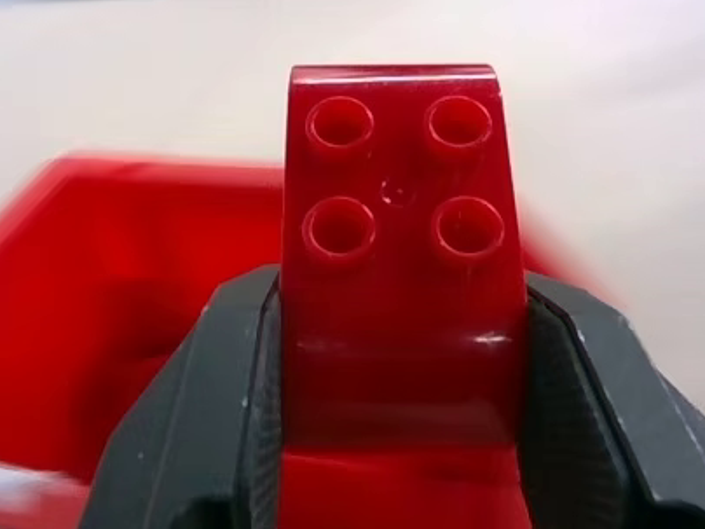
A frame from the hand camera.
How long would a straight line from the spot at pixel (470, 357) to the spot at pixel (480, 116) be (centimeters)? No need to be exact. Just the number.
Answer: 3
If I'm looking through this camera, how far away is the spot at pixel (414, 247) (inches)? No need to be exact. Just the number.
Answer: 3
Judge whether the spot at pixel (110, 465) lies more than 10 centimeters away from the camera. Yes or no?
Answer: no
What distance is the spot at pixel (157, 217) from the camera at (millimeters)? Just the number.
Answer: 219
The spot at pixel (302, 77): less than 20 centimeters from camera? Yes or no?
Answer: yes
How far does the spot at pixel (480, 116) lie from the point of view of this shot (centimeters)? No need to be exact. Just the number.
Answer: 9
